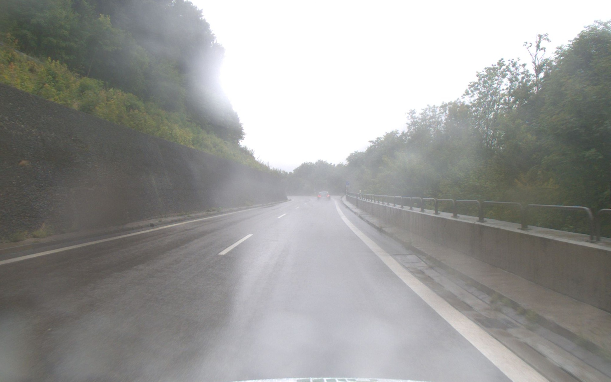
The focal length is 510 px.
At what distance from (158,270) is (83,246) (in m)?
5.35

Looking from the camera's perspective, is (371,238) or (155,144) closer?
(371,238)

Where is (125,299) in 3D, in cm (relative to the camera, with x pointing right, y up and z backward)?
(-261, -150, -725)

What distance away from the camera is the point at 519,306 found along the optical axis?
21.7ft

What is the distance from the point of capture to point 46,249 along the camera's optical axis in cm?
1320

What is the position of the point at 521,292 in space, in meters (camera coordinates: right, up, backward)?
(2.95, -1.39, -7.18)

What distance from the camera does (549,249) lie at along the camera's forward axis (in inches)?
290

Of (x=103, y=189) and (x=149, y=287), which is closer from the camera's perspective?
(x=149, y=287)

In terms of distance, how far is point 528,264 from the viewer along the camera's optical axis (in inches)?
317

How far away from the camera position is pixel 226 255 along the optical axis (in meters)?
12.5

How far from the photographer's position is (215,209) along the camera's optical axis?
1505 inches

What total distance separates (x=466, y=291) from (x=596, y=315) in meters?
2.40

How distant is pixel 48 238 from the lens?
14.5 meters

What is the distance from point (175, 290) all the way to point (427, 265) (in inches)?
211

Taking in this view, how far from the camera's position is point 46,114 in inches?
686

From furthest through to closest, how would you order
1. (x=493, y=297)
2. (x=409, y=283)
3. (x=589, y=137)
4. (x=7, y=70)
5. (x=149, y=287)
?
(x=7, y=70)
(x=589, y=137)
(x=409, y=283)
(x=149, y=287)
(x=493, y=297)

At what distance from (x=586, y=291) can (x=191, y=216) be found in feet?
81.6

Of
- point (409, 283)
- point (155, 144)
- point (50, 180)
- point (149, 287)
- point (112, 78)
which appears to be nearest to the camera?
point (149, 287)

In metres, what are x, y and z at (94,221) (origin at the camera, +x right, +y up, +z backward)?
(-7.71, -1.12, -18.35)

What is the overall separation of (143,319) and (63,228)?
11.4 metres

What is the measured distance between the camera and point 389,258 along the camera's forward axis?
11800 millimetres

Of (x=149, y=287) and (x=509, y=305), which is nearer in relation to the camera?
(x=509, y=305)

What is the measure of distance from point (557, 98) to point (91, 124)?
60.3ft
